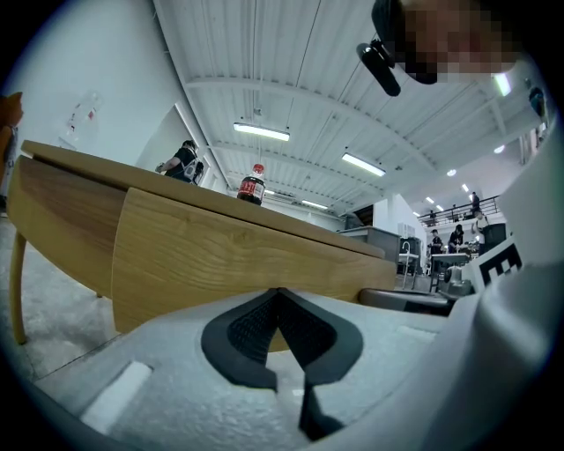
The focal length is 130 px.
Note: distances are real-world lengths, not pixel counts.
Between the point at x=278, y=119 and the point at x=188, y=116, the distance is 2.0 m.
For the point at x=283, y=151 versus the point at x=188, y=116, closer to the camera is the point at x=188, y=116.
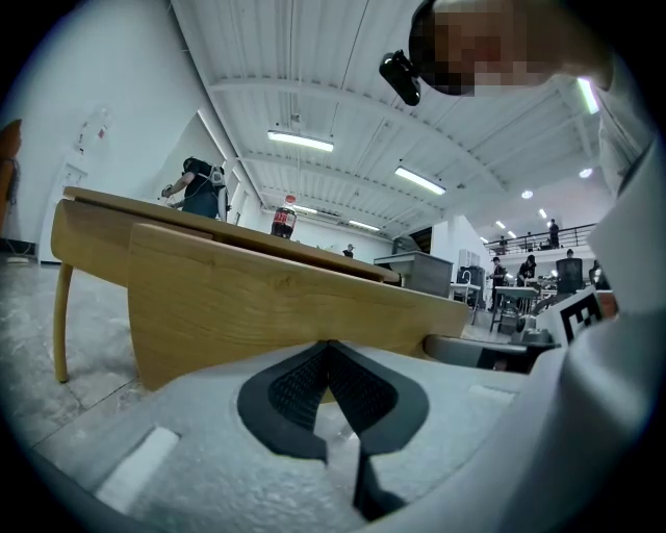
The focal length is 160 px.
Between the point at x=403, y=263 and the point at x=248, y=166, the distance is 4.3 m.
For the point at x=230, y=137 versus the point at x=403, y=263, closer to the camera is the point at x=403, y=263.
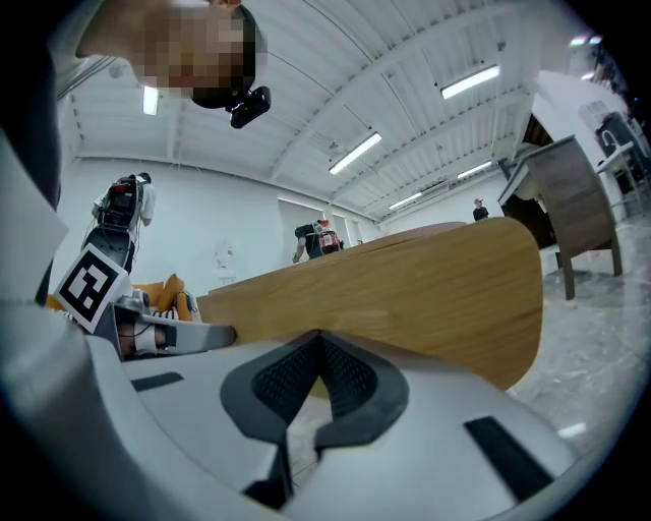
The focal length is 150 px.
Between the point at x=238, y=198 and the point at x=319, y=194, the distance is 2.1 m.
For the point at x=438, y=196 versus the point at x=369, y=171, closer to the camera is the point at x=369, y=171.
